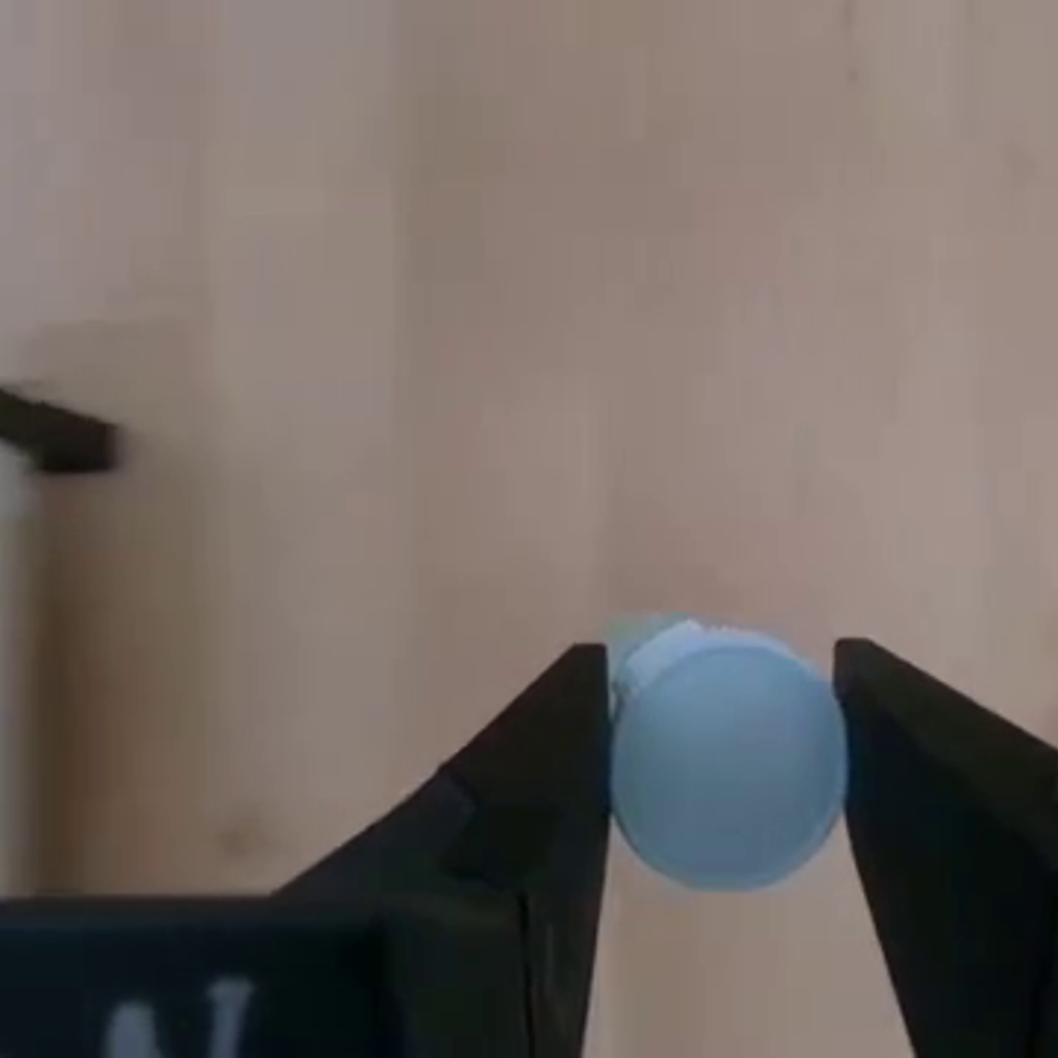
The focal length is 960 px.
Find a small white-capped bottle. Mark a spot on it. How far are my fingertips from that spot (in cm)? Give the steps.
Where the fingertips would meet: at (741, 689), depth ≈ 10.9 cm
Small white-capped bottle: at (727, 762), depth ≈ 9.3 cm
Forward = object depth − fingertip depth = 9.3 − 10.9 = -1.6 cm
Right of the fingertips ≈ -0.3 cm
Down from the fingertips ≈ 0.4 cm
Straight-line distance = √(forward² + right² + down²) = √((-1.6)² + (-0.3)² + 0.4²) = 1.7 cm
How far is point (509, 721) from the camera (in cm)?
8.4
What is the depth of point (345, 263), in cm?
23.7
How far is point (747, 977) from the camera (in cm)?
22.9
